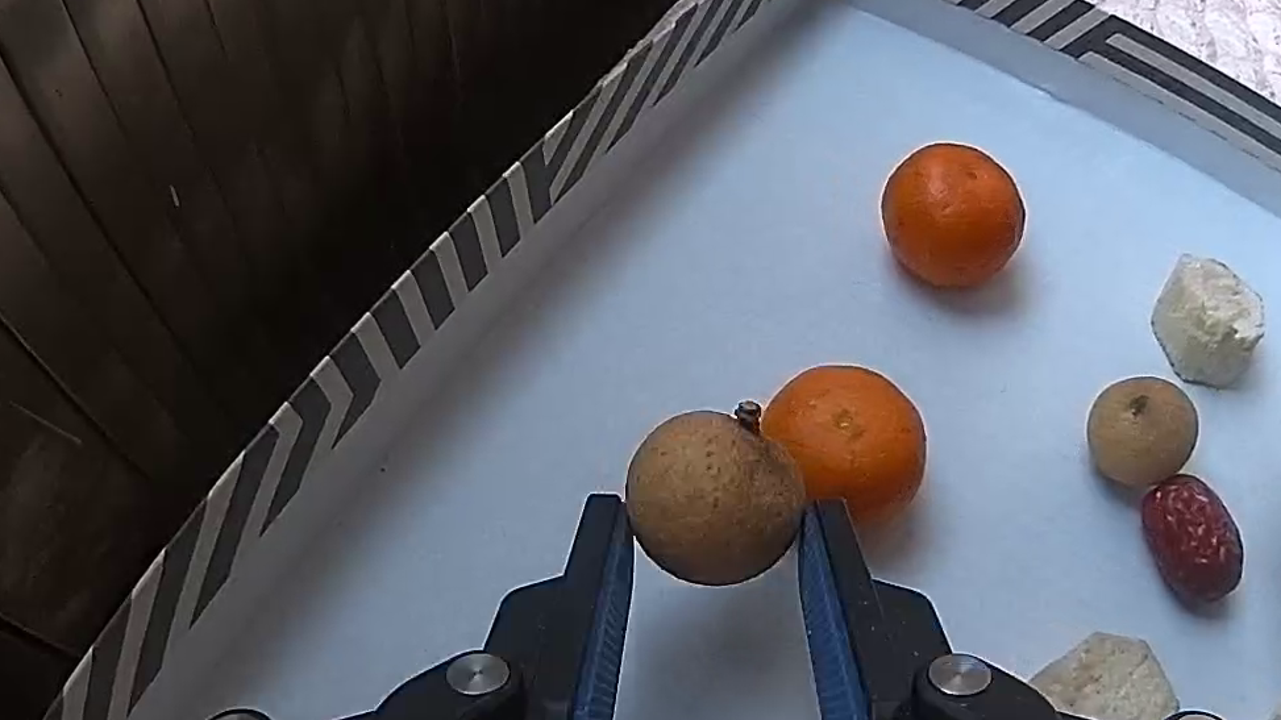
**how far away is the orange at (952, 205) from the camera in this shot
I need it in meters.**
around 0.170 meters

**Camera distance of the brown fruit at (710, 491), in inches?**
around 4.3 inches

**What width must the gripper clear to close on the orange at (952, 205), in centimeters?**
around 3.3 centimeters

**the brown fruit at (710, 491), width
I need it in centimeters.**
around 2.5 centimeters

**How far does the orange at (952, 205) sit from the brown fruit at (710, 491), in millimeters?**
around 94 millimeters

